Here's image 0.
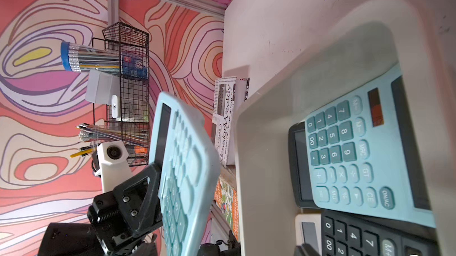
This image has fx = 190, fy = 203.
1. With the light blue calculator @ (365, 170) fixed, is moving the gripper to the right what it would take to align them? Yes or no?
Yes.
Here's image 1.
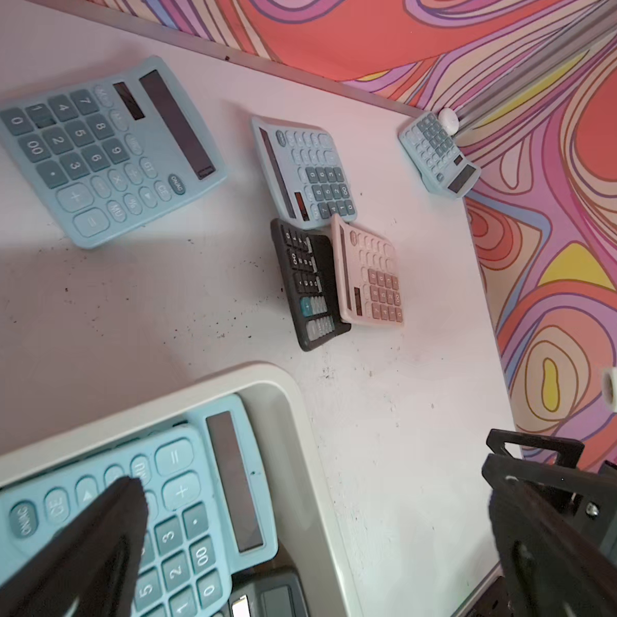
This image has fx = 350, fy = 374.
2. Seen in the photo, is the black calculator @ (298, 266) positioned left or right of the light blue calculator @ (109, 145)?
right
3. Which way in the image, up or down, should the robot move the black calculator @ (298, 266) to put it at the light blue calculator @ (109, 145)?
up
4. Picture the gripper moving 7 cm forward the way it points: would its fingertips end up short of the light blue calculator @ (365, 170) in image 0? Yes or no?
Yes.
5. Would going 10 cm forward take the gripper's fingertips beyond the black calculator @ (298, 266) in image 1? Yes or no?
No.
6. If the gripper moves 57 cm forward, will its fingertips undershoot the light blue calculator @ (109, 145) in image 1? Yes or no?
No.
